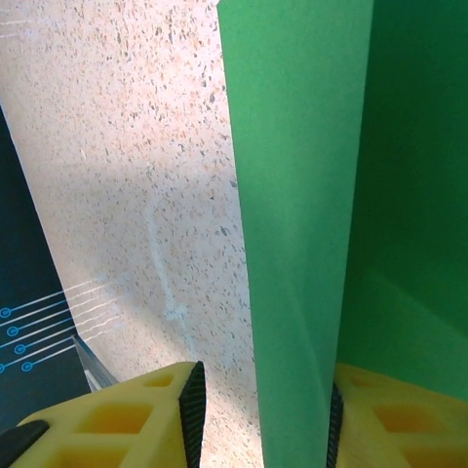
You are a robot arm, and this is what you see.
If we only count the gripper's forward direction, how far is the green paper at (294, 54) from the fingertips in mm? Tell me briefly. About 19 millimeters along the axis.
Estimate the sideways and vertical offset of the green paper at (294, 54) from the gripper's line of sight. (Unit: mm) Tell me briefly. Translate 7 millimeters right and 72 millimeters up.
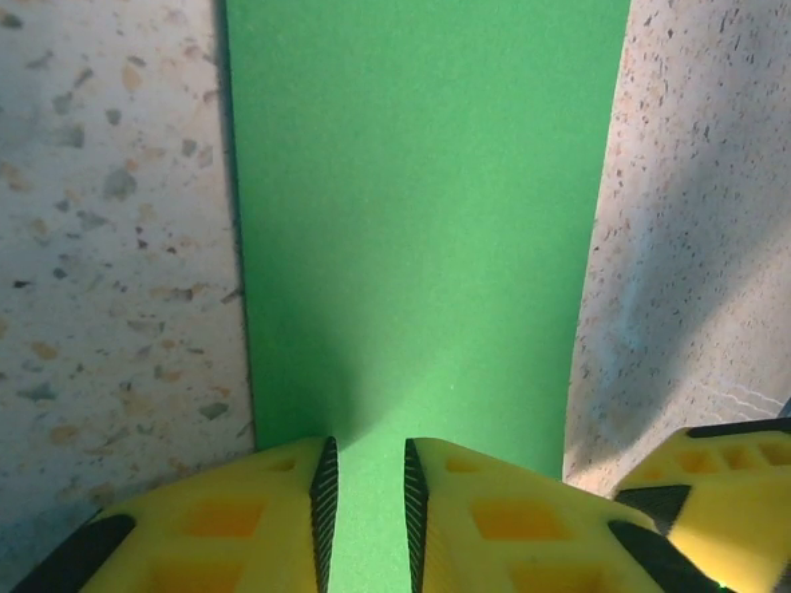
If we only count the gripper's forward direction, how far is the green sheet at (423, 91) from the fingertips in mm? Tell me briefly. About 22 millimeters along the axis.
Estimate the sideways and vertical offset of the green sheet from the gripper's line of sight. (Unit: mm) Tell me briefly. Translate 8 millimeters right and 60 millimeters up.
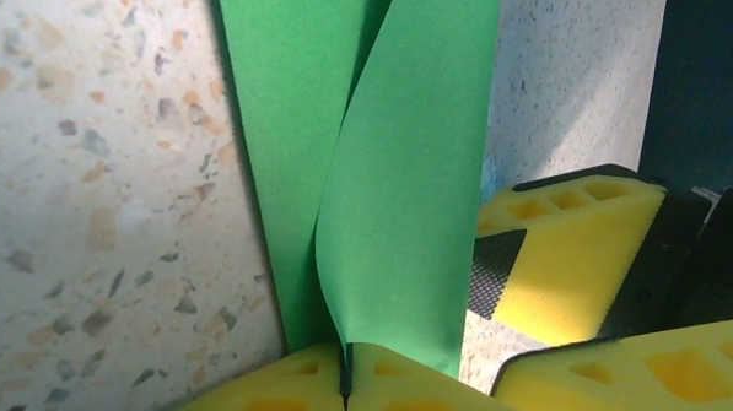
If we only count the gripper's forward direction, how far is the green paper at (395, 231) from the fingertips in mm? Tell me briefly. About 19 millimeters along the axis.
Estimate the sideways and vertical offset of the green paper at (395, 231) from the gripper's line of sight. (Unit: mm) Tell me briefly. Translate 10 millimeters right and 20 millimeters up.
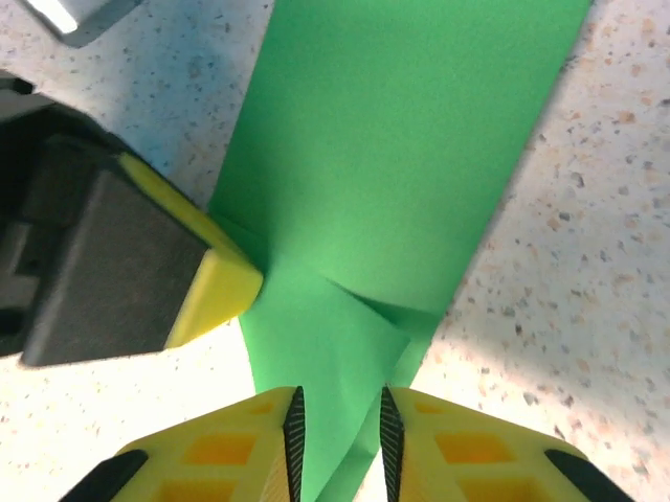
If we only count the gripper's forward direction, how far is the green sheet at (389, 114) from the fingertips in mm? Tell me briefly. About 72 millimeters along the axis.
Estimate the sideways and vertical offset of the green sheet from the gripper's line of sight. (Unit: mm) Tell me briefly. Translate 16 millimeters right and 54 millimeters up.
